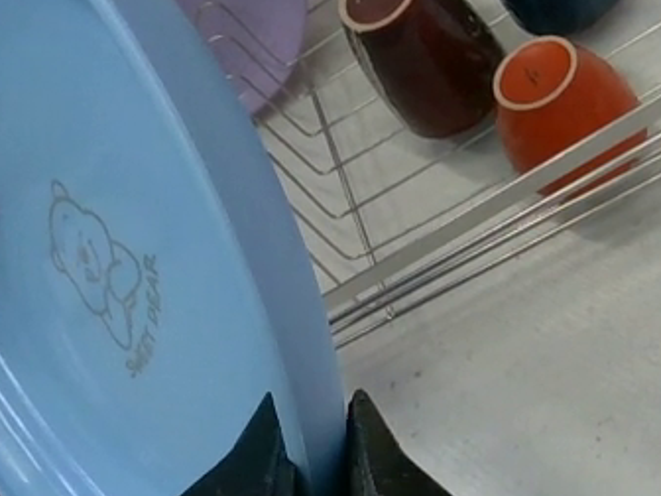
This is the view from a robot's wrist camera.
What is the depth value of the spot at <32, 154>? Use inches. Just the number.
7.3

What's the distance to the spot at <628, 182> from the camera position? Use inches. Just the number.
15.1

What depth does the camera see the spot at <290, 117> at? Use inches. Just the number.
20.5

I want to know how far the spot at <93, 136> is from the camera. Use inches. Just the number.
6.5

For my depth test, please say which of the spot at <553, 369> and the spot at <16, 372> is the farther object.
spot at <553, 369>

